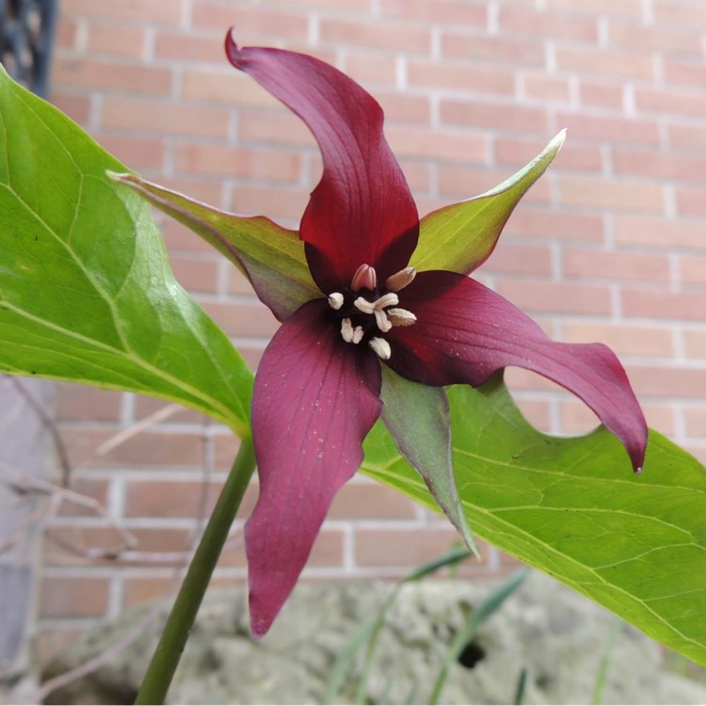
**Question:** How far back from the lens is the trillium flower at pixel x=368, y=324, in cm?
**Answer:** 16.4

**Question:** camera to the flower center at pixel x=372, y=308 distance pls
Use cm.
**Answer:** 15.9

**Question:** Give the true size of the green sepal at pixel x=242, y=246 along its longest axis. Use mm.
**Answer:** 34

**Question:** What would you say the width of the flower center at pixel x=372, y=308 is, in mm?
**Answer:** 13

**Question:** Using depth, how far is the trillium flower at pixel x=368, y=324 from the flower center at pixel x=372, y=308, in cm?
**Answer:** 0.5

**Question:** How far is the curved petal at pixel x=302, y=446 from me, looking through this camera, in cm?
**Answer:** 14.3

